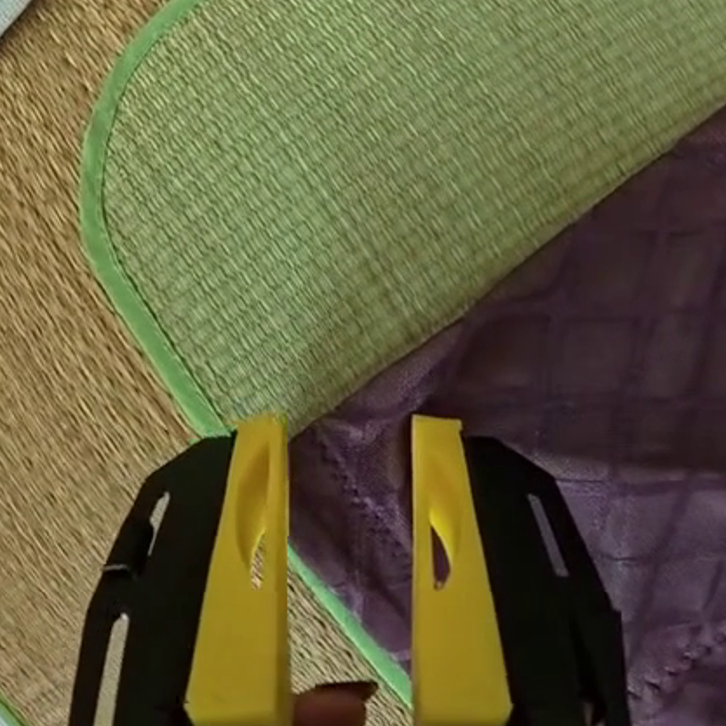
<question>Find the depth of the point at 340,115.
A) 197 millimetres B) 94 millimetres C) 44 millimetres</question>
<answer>A</answer>
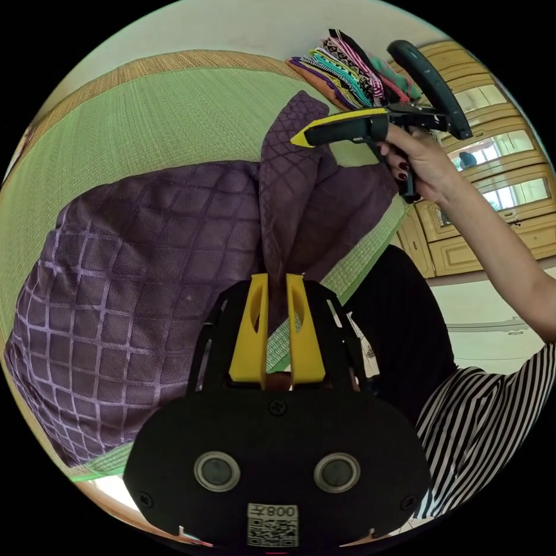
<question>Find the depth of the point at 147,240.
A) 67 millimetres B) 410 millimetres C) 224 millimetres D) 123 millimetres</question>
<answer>D</answer>
